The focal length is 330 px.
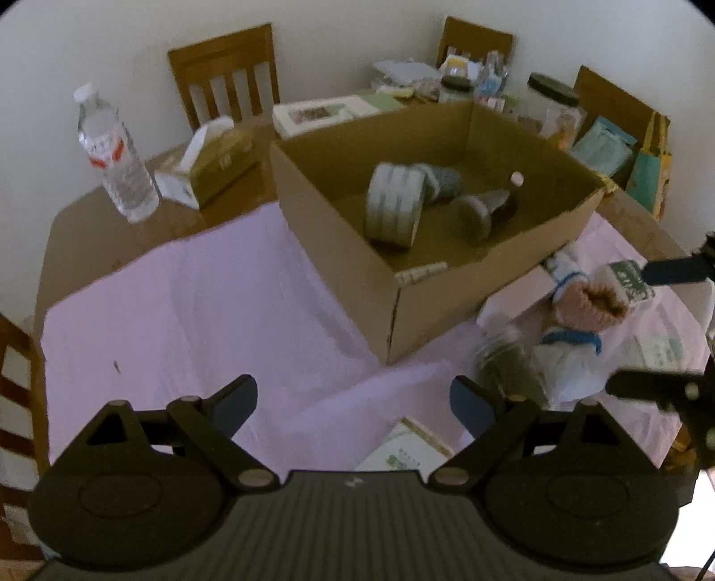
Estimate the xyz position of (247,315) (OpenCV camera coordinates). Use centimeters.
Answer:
(-9.8, 1.3, 29.8)

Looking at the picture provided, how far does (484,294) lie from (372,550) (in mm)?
246

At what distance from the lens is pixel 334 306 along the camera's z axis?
0.998ft

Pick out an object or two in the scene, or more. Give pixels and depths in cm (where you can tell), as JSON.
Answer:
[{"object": "glossy wooden table", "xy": [89, 223], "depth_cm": 39.9}, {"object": "clear plastic bottle", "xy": [117, 156]}]

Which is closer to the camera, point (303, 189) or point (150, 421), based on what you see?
point (150, 421)

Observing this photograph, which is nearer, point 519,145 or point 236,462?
point 236,462

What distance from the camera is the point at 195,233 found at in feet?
1.209

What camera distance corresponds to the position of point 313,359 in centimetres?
27.3

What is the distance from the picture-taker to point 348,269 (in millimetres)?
243

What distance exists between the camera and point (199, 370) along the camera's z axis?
263mm

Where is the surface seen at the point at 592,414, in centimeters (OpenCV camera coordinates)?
(6.7, 3.2, 7.2)

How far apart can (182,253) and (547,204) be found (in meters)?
0.438

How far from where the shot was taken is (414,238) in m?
0.351

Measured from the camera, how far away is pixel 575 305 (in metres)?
0.229

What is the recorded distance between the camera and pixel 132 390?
247mm

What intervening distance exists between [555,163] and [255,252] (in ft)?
1.196

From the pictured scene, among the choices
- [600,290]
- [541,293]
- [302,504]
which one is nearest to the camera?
[302,504]

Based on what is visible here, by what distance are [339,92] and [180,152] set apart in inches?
40.89
